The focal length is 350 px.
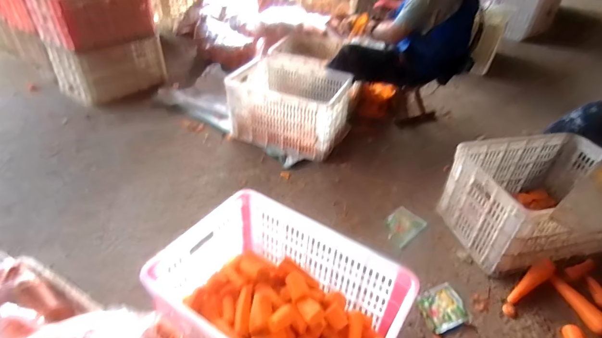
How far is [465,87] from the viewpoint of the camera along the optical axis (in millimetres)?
2025

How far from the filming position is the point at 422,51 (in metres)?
1.636

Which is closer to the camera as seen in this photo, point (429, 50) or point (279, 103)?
point (279, 103)

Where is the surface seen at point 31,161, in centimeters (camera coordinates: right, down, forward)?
(-113.6, -3.3, 148.8)

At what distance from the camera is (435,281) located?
109.0 cm

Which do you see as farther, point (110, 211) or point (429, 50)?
point (429, 50)

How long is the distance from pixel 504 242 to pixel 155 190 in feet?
4.034

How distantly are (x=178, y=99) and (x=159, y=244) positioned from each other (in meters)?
0.871

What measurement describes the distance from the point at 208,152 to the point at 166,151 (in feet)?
0.593

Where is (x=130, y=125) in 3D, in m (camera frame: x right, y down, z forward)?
(-0.802, -0.204, 1.658)

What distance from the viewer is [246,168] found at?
152.2cm

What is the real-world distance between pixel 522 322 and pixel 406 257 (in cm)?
35.5

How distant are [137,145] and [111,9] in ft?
2.183

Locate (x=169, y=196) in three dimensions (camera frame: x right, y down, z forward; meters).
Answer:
(-0.512, 0.108, 1.376)

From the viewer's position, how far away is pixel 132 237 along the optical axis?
121.9 cm

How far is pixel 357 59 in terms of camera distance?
181.4 cm

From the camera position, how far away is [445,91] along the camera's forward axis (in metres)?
2.012

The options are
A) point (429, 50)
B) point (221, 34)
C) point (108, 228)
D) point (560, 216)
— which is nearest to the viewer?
point (560, 216)

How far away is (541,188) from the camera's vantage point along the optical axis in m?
1.369

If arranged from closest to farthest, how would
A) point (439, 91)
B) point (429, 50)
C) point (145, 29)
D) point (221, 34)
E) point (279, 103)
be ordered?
point (279, 103) < point (429, 50) < point (145, 29) < point (439, 91) < point (221, 34)

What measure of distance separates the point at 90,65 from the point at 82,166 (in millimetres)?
526

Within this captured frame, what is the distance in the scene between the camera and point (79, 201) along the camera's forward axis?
130.9 centimetres

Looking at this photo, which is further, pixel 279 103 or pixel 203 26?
pixel 203 26
